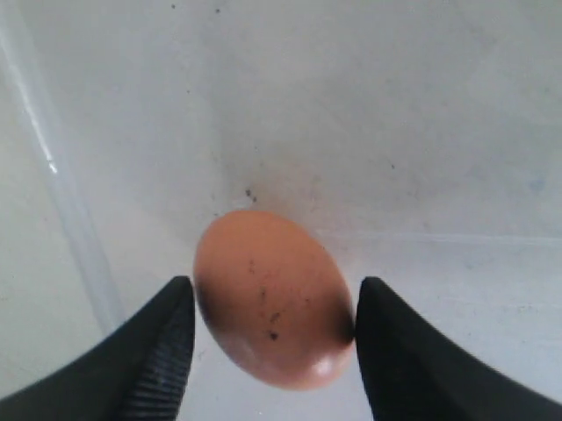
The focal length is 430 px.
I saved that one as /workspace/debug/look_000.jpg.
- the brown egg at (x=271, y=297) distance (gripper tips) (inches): 0.3
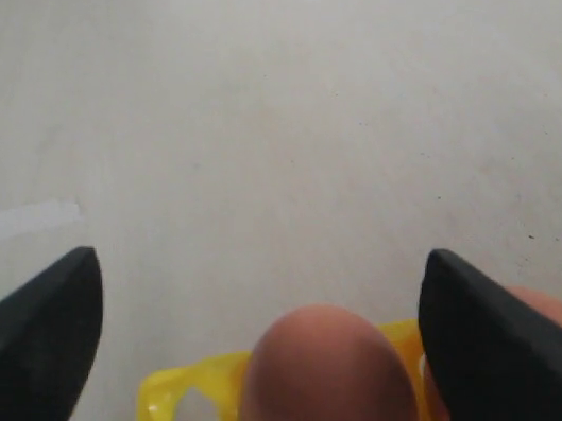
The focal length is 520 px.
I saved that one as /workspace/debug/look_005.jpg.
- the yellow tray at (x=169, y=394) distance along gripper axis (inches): 0.6
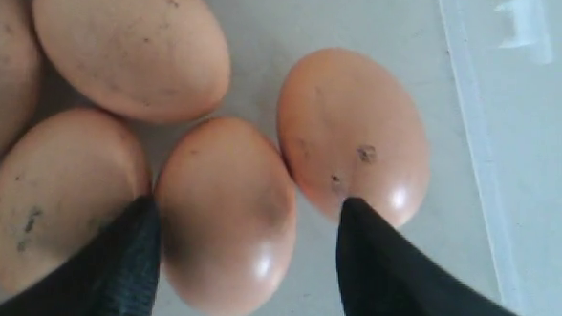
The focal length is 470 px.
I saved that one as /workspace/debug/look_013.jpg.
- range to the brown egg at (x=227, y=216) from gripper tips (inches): 0.3
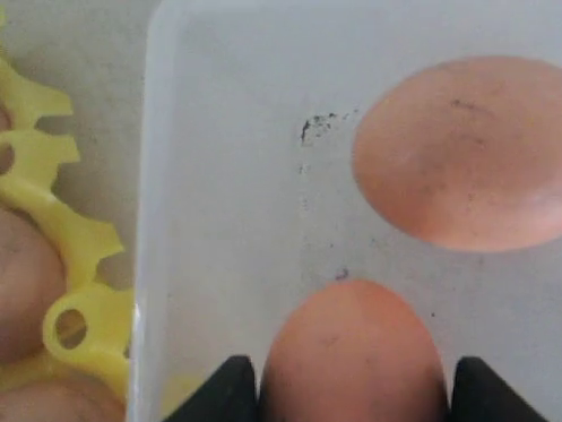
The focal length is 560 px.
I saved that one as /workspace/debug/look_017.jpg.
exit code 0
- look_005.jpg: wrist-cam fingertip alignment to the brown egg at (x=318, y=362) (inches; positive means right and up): 0.4, -0.4
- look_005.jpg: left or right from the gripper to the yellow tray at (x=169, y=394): left
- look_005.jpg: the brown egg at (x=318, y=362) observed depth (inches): 4.3
